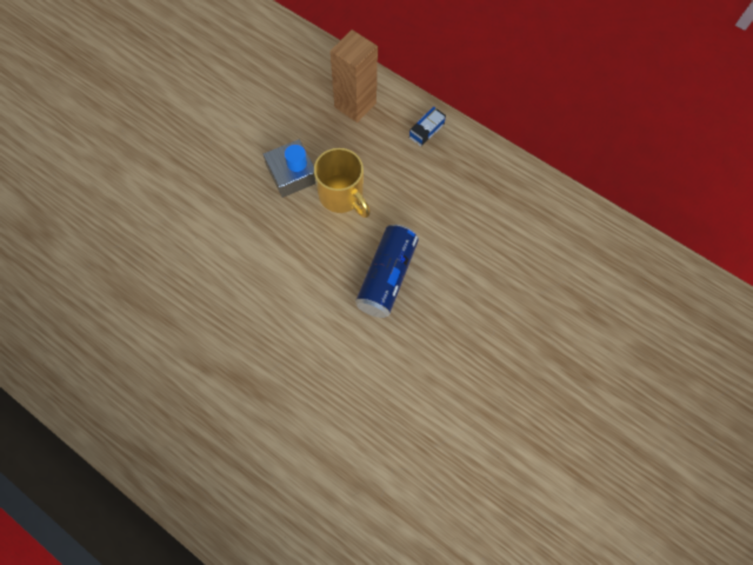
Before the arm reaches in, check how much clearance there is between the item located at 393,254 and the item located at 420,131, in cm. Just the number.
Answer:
17.0
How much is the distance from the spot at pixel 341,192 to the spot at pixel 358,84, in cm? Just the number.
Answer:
17.8
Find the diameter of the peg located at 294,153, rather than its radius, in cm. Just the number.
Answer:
3.2
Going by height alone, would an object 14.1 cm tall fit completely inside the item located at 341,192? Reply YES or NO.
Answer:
NO.
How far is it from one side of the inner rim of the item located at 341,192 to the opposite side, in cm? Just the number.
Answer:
6.8
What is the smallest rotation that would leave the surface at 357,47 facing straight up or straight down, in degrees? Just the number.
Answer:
0
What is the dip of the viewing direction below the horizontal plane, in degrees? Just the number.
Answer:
69
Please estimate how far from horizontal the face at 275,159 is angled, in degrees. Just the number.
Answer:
0
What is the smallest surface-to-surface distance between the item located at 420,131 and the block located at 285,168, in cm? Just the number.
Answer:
17.0
